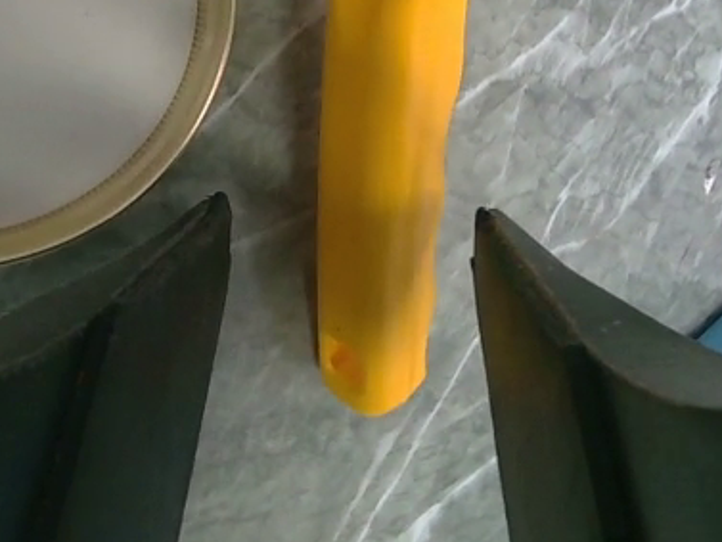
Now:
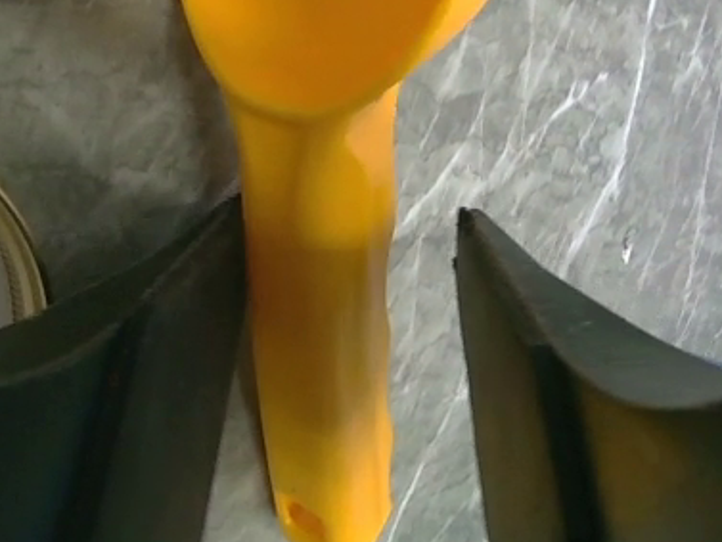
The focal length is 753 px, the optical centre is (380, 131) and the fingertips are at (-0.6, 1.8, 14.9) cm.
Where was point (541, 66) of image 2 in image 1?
out of view
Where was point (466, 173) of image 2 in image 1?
[570, 41]
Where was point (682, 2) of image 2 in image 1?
out of view
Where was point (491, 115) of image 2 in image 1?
out of view
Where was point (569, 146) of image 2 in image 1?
[667, 52]
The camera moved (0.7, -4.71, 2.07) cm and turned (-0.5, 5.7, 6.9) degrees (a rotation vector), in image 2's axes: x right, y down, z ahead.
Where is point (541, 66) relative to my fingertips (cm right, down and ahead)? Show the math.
In image 1: out of view, so can't triangulate
Depth by eye ~ 23.8 cm
Right of the camera = (x - centre x) * depth / focal length = (541 - 380) * 23.8 / 753 = 5.1 cm
Down from the camera = (y - centre y) * depth / focal length = (66 - 131) * 23.8 / 753 = -2.1 cm
Offset = (right, down, depth) - fingertips = (5.1, -2.1, 23.8) - (-0.6, 1.8, 14.9) = (5.7, -3.9, 8.9) cm
Between the fingers? no
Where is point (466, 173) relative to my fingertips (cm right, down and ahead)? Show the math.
In image 1: (570, 41)
Lens distortion: small
Corrected for the turn = (570, 41) rotated by (0.5, -5.7, -6.9) degrees = (480, 19)
Parallax in y = 19 - 173 = -154 px
Pixels from centre = 19 - 131 = -112 px
Depth = (focal length * move down - pixels from centre * move ahead) / parallax = (753 * (-4.71) - (-112) * 2.07) / (-154) = (-3546.63 - (-231.84)) / (-154) = -3314.79 / (-154) = 21.5 cm
Right of the camera = (x - centre x) * depth / focal length = (466 - 380) * 21.5 / 753 = 2.5 cm
Down from the camera = (y - centre y) * depth / focal length = (173 - 131) * 21.5 / 753 = 1.2 cm
Offset = (right, down, depth) - fingertips = (2.5, 1.2, 21.5) - (-0.6, 1.8, 14.9) = (3.1, -0.6, 6.6) cm
Between the fingers? no
